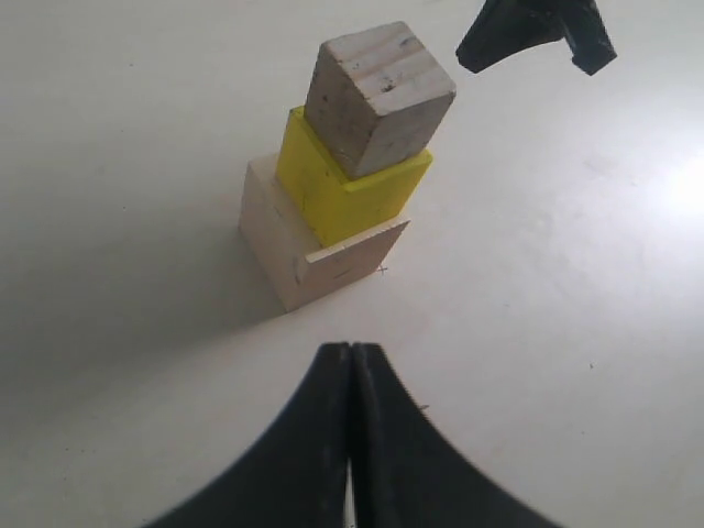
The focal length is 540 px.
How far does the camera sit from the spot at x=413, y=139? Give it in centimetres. 27.4 centimetres
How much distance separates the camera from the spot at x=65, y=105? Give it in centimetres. 42.8 centimetres
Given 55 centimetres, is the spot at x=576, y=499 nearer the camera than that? yes
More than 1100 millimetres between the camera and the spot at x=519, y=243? no
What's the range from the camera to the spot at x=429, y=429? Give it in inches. 3.3 inches
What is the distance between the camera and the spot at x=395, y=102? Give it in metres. 0.242 metres
